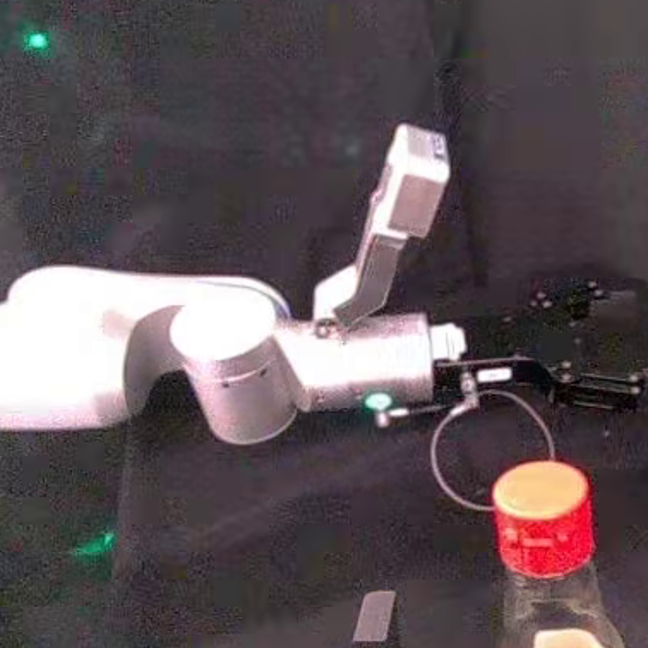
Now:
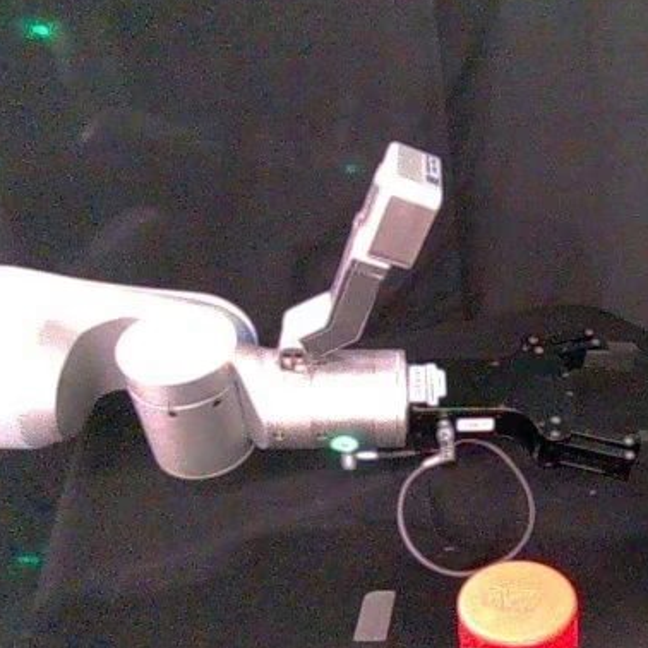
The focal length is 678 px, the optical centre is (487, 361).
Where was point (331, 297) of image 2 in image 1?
[357, 269]
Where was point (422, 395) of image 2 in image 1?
[444, 352]
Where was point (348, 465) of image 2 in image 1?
[382, 422]
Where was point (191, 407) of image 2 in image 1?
[241, 378]
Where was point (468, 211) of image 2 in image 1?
[470, 182]
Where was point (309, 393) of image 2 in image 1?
[343, 358]
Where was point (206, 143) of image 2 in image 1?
[216, 138]
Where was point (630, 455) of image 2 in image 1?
[635, 390]
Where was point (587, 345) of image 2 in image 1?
[590, 296]
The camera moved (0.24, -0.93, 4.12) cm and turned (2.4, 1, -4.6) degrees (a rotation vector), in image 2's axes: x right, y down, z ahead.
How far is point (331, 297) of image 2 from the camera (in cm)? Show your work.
Same point in image 1: (357, 269)
Lens distortion: small
Without the rotation = (357, 269) rotated by (-2.4, -1, 4.6) degrees = (352, 287)
Shift in x = 352 − 331 = 21 px
Pixels from centre = 352 − 487 = -135 px
Depth = (focal length × move right − pixels from centre × move ahead) / shift = (678 × 0.24 − (-135) × 4.12) / 21 = (162.72 − (-556.2)) / 21 = 718.92 / 21 = 34.2 cm
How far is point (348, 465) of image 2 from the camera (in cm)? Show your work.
Same point in image 1: (382, 422)
Lens distortion: small
Without the rotation = (382, 422) rotated by (-2.4, -1, 4.6) degrees = (364, 442)
Shift in y = 442 − 465 = -23 px
Pixels from centre = 442 − 361 = 81 px
Depth = (focal length × move down − pixels from centre × move ahead) / shift = (678 × (-0.93) − 81 × 4.12) / (-23) = (-630.54 − 333.72) / (-23) = -964.26 / (-23) = 41.9 cm
